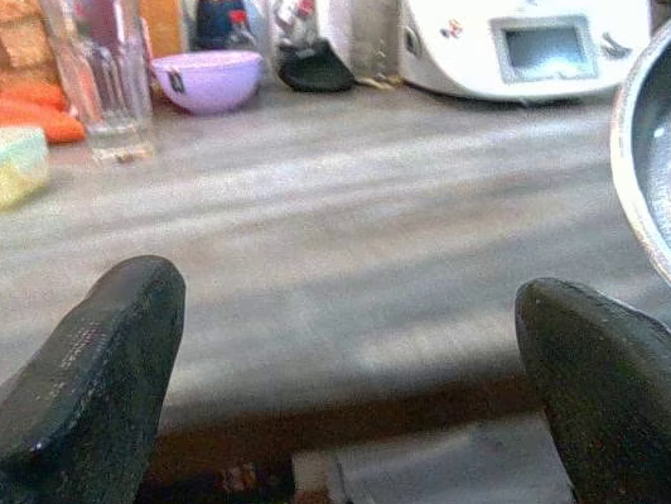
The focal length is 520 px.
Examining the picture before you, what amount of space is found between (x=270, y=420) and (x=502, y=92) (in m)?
0.472

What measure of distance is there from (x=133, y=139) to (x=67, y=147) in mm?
93

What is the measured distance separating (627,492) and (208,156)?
0.435 m

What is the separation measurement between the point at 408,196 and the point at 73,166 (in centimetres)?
30.6

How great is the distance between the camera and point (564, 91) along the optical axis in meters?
0.557

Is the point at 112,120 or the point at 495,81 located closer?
the point at 112,120

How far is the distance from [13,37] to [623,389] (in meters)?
0.752

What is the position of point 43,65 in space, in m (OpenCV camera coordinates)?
(-0.369, -0.236, 0.638)

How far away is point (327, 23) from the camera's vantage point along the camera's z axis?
0.717 m

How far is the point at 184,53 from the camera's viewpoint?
0.693 m

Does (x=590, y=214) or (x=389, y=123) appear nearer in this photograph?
(x=590, y=214)

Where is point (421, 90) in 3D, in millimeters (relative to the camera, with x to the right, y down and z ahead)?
(106, -199, 641)

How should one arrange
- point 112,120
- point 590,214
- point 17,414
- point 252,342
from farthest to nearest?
point 112,120 → point 590,214 → point 252,342 → point 17,414

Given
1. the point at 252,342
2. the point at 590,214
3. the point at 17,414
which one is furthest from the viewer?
the point at 590,214

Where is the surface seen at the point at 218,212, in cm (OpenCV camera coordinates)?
(-7.9, -2.6, 34.6)

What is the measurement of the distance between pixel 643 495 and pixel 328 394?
5.68 inches

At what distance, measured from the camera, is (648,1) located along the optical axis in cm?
58.3

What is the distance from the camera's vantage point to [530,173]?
37.7 centimetres

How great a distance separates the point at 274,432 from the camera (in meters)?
0.203

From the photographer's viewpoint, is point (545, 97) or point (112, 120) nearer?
point (112, 120)

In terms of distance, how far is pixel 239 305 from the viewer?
0.248 metres

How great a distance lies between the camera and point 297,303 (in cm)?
24.6

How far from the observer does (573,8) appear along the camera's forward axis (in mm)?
573
